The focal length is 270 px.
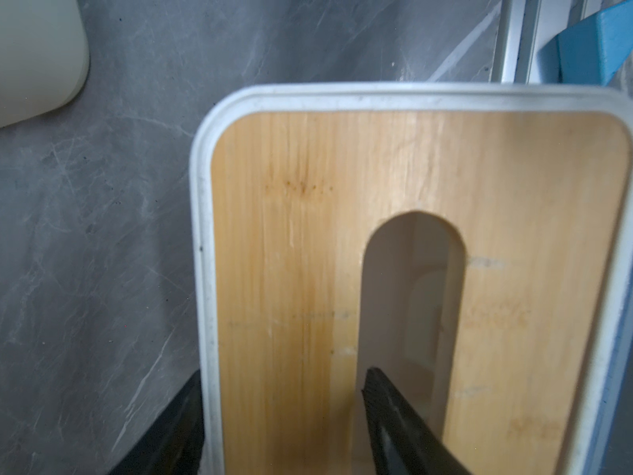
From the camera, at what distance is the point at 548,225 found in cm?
8.3

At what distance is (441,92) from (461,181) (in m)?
0.02

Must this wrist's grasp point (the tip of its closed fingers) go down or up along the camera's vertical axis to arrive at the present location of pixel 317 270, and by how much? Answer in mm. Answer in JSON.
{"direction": "up", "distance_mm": 40}

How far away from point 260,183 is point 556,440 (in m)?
0.12

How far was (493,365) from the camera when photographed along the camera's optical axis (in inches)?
3.36

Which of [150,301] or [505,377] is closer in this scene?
[505,377]

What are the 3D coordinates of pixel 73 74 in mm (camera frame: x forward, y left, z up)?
(139, 141, 89)

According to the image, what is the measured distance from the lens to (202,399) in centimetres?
7.5

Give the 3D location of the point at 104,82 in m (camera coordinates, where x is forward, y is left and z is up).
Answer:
(0.160, 0.141, 0.096)

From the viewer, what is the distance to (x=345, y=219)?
7.5 cm

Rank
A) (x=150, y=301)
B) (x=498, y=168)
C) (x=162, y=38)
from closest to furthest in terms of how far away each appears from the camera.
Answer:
(x=498, y=168)
(x=162, y=38)
(x=150, y=301)

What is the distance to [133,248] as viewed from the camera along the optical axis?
0.18 metres

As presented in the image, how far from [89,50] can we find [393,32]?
0.20 m

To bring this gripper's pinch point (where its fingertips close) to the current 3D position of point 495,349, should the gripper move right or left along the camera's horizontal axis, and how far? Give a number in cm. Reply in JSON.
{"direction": "right", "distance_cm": 6.2}

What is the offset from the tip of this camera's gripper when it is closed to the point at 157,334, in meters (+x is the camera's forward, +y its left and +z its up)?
(0.100, 0.114, -0.021)

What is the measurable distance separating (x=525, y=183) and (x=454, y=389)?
0.06 meters

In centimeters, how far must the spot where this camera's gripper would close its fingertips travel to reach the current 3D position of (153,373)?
16.8

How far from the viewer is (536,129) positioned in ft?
0.26

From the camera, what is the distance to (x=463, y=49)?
184 mm

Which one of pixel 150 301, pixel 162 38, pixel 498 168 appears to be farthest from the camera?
pixel 150 301

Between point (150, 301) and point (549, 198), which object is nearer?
point (549, 198)

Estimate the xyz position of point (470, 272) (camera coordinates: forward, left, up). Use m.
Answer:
(0.080, -0.043, -0.009)

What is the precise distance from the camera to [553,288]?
0.277 feet

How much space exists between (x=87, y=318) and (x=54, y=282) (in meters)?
0.03

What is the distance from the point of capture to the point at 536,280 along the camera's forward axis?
8.3 cm

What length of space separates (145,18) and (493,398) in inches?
9.84

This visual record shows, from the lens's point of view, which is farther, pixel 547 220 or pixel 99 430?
pixel 99 430
